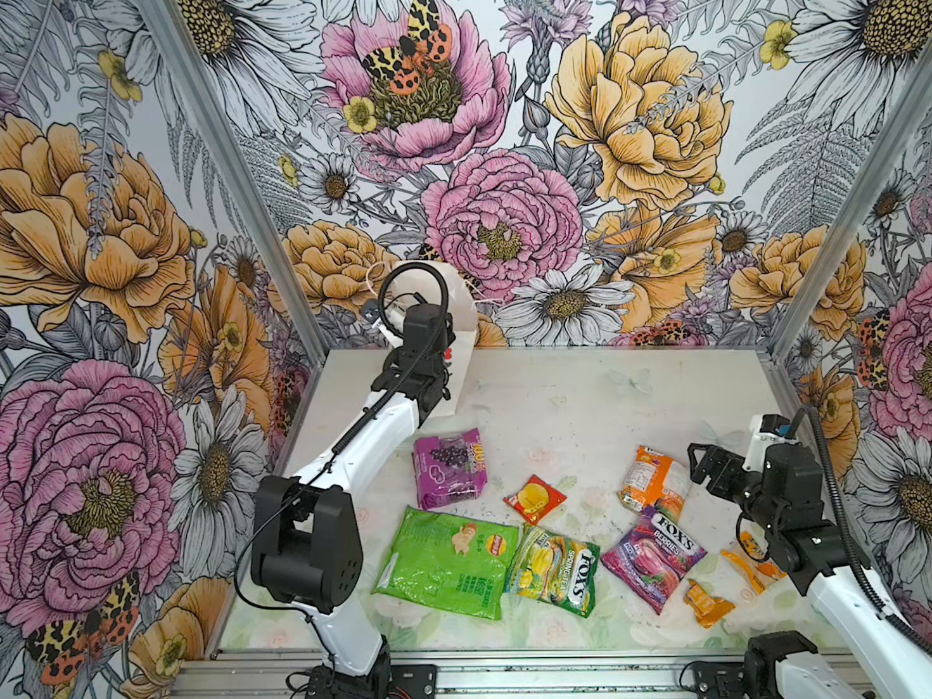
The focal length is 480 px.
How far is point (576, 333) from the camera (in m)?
1.24
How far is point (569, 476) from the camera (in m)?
0.99
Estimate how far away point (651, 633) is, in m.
0.81
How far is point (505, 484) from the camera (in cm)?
98.5
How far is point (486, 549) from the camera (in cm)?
89.3
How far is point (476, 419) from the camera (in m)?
1.10
